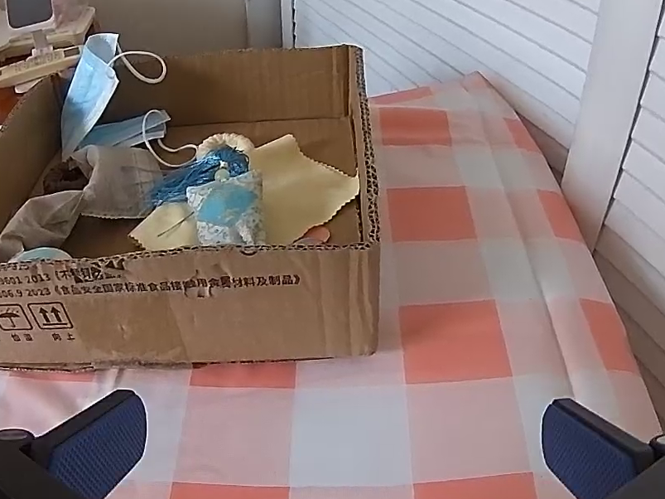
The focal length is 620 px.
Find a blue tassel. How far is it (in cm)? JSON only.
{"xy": [171, 187], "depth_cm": 37.4}
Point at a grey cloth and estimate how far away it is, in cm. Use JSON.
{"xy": [125, 176], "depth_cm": 37.6}
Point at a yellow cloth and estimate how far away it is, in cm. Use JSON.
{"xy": [305, 191], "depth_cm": 38.9}
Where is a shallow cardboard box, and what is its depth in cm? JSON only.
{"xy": [120, 303], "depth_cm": 27.5}
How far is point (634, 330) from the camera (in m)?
0.420
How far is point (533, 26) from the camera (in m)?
0.481
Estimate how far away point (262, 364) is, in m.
0.315
